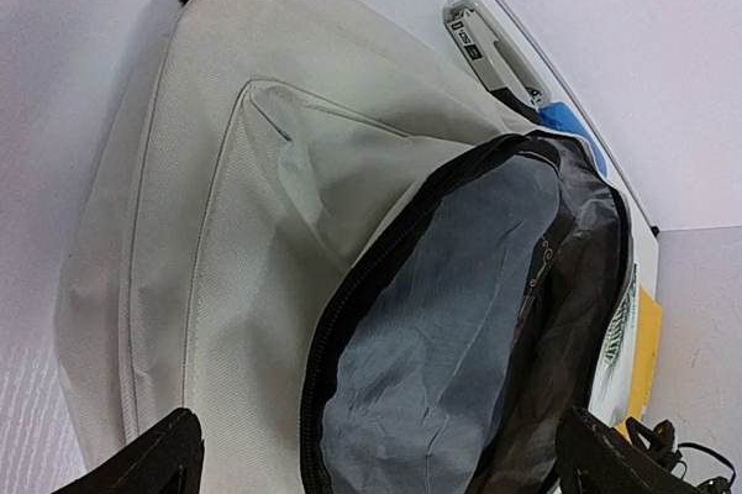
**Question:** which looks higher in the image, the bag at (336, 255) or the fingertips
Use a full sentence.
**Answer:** In the image, the bag at (336, 255) appears higher than the fingertips.

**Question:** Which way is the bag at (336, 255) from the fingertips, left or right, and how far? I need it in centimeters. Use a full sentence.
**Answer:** Centering the tool tip on the bag at (336, 255) calls for a sideways translation of 2.0 centimeters to the left.

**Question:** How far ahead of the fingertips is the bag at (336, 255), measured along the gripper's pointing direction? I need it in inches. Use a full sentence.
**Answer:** The forward offset of the bag at (336, 255) from the gripper's fingertips along the tool axis is 3.2 inches.

